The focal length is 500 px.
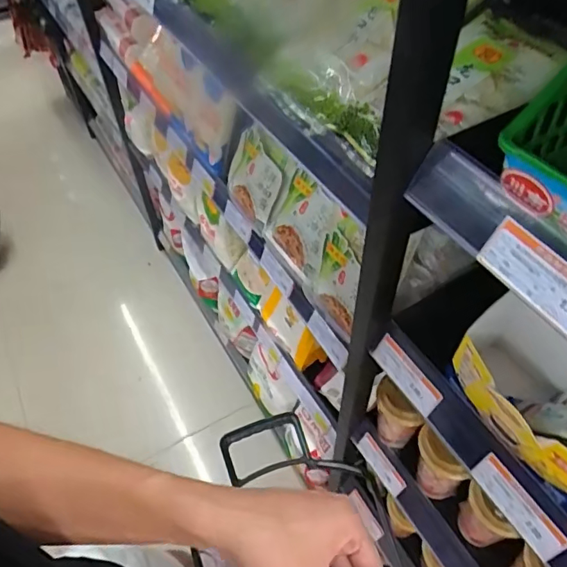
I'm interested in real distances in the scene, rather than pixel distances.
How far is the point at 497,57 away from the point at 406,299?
28.9 cm

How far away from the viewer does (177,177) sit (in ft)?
3.877

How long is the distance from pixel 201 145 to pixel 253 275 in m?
0.299

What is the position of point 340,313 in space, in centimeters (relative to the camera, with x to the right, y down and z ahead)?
(8.0, 4.2, 69.4)

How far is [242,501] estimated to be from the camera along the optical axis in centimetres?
32.5

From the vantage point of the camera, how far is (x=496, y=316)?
1.833 ft

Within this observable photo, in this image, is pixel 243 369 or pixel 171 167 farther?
pixel 243 369

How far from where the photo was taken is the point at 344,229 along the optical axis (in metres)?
0.658

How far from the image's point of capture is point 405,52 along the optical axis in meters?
0.335

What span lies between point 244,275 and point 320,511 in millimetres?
794

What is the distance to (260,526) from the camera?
314 millimetres

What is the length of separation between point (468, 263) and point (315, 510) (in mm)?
385

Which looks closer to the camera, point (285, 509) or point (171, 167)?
point (285, 509)

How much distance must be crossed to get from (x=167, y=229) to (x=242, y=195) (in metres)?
0.797

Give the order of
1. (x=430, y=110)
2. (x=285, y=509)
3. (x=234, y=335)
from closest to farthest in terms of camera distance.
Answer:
(x=285, y=509), (x=430, y=110), (x=234, y=335)

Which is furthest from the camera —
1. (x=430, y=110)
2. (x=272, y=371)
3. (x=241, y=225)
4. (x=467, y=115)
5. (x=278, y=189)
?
(x=272, y=371)

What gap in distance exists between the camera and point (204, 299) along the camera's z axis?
1.569m

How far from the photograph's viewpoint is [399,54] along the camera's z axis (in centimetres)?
33.8

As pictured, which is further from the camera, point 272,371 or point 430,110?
point 272,371

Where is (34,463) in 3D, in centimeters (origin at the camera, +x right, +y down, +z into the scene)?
(-17.5, 12.6, 35.0)

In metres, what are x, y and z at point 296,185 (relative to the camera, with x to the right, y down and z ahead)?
(0.020, -0.148, 0.753)

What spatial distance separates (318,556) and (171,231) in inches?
52.80

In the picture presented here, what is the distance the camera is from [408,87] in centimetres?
35.5
